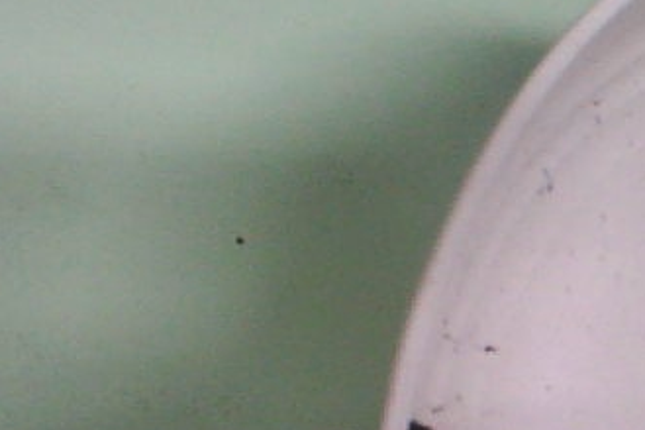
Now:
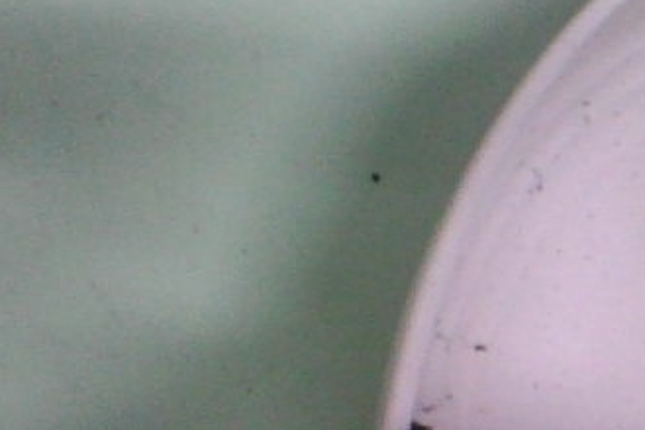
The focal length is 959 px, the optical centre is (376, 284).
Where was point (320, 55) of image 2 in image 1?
[197, 149]
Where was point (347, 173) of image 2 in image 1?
[225, 238]
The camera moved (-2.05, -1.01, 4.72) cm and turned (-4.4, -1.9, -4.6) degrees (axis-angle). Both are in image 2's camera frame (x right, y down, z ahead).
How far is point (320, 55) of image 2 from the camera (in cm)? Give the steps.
In image 1: (197, 149)
Lens distortion: small
With the camera's turn undone = (197, 149) rotated by (4.4, 1.9, 4.6) degrees = (242, 61)
Shift in x = 242 - 320 = -78 px
Pixels from centre = 242 - 376 = -134 px
Depth = (focal length * move right - pixels from centre * move ahead) / shift = (959 * (-2.05) - (-134) * 4.72) / (-78) = (-1965.95 - (-632.48)) / (-78) = -1333.47 / (-78) = 17.1 cm
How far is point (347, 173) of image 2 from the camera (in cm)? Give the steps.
In image 1: (225, 238)
Lens distortion: small
With the camera's turn undone = (225, 238) rotated by (4.4, 1.9, 4.6) degrees = (264, 153)
Shift in x = 264 - 347 = -83 px
Pixels from centre = 264 - 376 = -112 px
Depth = (focal length * move right - pixels from centre * move ahead) / shift = (959 * (-2.05) - (-112) * 4.72) / (-83) = (-1965.95 - (-528.64)) / (-83) = -1437.31 / (-83) = 17.3 cm
